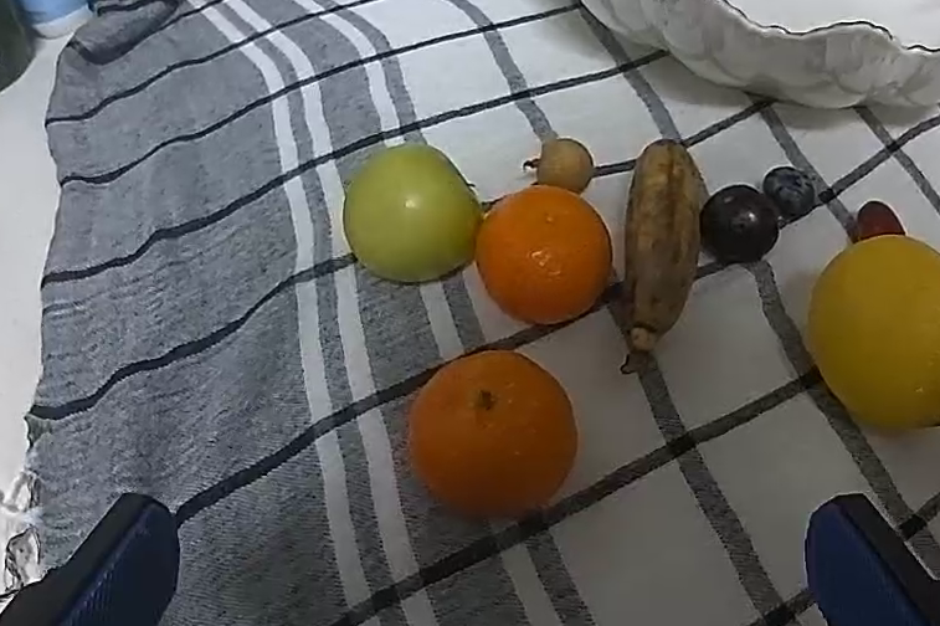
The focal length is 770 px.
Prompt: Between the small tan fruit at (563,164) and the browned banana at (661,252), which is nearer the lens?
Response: the browned banana

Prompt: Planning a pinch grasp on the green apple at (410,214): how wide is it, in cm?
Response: 4.7 centimeters

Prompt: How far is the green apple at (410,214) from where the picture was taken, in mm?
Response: 249 millimeters

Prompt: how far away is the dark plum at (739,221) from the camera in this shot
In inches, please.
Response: 10.4 inches

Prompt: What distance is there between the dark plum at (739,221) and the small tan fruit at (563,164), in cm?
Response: 7.0 centimeters

